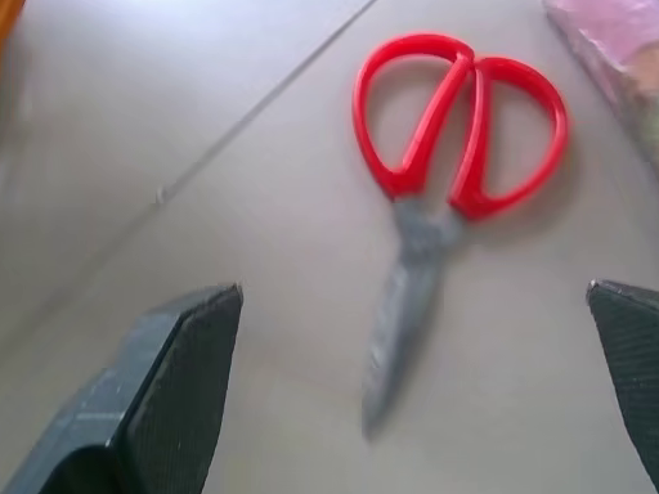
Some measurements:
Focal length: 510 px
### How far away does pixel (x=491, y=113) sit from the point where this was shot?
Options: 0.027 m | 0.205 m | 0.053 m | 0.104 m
0.205 m

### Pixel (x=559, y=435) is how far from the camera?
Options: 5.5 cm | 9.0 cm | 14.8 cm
14.8 cm

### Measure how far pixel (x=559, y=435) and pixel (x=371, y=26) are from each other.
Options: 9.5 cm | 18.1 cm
18.1 cm

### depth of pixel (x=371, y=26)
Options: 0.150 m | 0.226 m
0.226 m

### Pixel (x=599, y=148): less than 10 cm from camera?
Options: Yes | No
No

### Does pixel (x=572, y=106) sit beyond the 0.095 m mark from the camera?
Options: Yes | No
Yes

